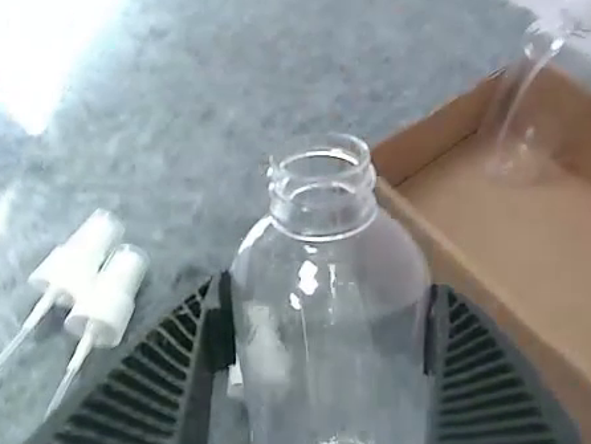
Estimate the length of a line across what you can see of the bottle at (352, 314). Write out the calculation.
True span ≈ 4.0 cm
Opposite edges: (235, 314), (426, 314)
Apparent span = 426 − 235 = 191 px
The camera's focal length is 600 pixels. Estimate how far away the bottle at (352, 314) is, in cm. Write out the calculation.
Distance = focal length × true span / apparent span = 600 × 4.0 / 191 = 12.6 cm
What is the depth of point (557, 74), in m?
0.300
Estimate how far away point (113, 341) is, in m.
0.241
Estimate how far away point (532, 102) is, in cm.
31.4
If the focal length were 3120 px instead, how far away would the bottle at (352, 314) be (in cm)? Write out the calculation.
Distance = focal length × true span / apparent span = 3120 × 4.0 / 191 = 65.3 cm
